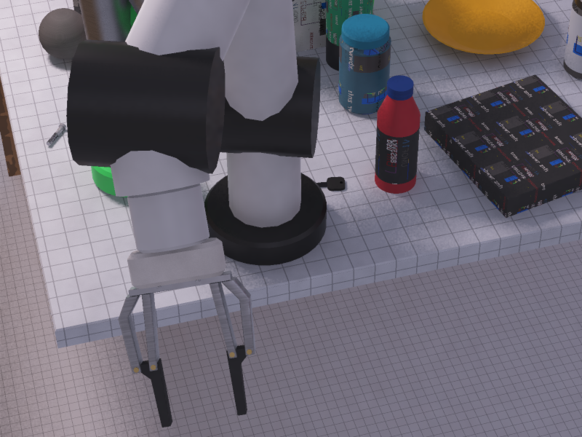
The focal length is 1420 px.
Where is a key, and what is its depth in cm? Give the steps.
Pixel: (334, 183)
Opposite edges: (317, 183), (344, 183)
Size in pixels = 344 − 317 = 27 px
True size ≈ 3.2 cm
Depth = focal length × true size ÷ size in pixels = 1420 × 3.2 ÷ 27 = 168.3 cm
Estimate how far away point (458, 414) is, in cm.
229.8
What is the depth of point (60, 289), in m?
1.566
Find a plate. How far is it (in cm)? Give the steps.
Pixel: (484, 24)
Opposite edges: (425, 27), (543, 27)
Size in pixels = 543 − 425 = 118 px
True size ≈ 15.7 cm
Depth = focal length × true size ÷ size in pixels = 1420 × 15.7 ÷ 118 = 188.9 cm
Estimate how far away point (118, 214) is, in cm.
165.5
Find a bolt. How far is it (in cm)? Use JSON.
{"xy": [57, 133], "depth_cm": 175.5}
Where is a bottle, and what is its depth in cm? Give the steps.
Pixel: (397, 138)
Opposite edges: (376, 133), (418, 135)
Size in pixels = √((418 − 376)² + (135 − 133)²) = 42 px
True size ≈ 4.8 cm
Depth = focal length × true size ÷ size in pixels = 1420 × 4.8 ÷ 42 = 162.3 cm
